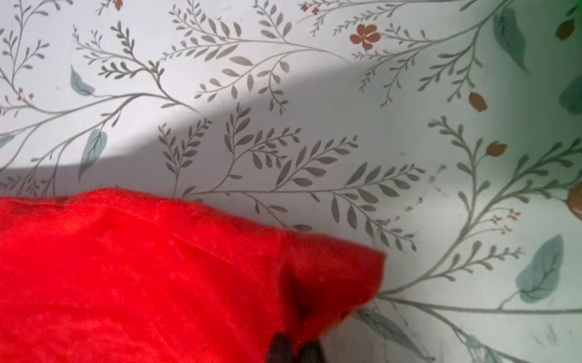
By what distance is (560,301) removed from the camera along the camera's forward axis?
0.502ft

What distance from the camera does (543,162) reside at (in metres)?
0.158

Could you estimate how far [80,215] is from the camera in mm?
204

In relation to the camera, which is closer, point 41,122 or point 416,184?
point 416,184

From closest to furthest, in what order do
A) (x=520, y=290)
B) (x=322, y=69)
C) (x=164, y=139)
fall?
1. (x=520, y=290)
2. (x=322, y=69)
3. (x=164, y=139)

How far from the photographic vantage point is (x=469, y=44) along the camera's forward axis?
0.170 meters

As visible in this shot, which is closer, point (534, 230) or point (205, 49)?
point (534, 230)

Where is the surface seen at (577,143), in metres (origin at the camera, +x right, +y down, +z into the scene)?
(0.132, -0.017, 0.155)

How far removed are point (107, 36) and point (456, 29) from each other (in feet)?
0.705

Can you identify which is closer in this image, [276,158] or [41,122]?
[276,158]

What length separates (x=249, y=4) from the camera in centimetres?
20.3

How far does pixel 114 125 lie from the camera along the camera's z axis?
0.220 meters

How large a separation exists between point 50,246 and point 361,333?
0.183 metres

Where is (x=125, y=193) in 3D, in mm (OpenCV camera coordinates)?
(-95, 6, 203)

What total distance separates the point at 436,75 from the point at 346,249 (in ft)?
0.311

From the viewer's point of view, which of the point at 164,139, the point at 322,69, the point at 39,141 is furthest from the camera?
the point at 39,141

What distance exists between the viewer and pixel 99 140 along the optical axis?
22.1 cm

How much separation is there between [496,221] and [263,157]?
12.0 cm

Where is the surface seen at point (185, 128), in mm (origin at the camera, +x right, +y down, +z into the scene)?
(-63, -30, 207)

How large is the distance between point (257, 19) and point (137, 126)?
0.096 metres

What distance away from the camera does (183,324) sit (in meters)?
0.191

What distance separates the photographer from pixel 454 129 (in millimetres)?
169

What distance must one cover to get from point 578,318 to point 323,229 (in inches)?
4.56
